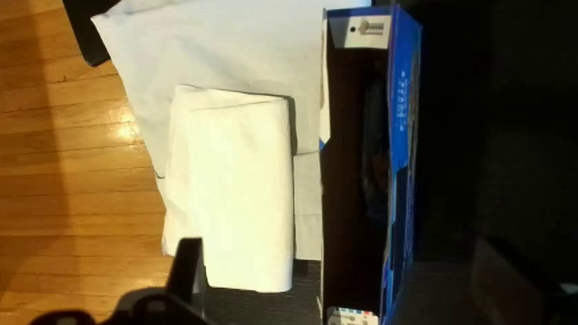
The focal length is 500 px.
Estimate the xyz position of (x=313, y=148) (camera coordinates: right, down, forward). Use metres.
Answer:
(0.020, -0.012, 0.433)

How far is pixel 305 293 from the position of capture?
47.7 centimetres

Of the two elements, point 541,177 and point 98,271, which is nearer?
point 541,177

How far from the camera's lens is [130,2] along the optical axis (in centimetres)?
44.7

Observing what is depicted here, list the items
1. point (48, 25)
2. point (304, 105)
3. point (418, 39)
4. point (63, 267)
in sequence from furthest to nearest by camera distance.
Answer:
point (63, 267), point (48, 25), point (304, 105), point (418, 39)

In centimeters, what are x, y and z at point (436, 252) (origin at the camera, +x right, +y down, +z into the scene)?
(12.5, 7.8, 43.9)

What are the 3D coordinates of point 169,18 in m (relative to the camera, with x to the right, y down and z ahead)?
(-0.102, -0.123, 0.430)

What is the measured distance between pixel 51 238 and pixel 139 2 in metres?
1.283

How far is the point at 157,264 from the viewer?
1420 mm

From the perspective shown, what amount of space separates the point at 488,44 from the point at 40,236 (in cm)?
148.8

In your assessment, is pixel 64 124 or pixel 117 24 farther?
pixel 64 124

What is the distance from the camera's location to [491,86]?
0.407 metres

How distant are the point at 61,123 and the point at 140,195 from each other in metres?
0.319

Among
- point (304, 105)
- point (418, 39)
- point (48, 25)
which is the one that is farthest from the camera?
point (48, 25)

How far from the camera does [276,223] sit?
1.430 ft

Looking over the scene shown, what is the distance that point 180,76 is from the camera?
1.461 ft

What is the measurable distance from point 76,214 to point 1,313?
518 mm

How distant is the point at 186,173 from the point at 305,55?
0.147 m

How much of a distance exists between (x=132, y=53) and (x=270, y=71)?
0.129m

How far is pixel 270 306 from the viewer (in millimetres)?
489

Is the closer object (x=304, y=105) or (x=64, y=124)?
(x=304, y=105)

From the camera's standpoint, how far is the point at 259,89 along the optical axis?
429mm

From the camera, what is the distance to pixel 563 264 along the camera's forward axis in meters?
0.414
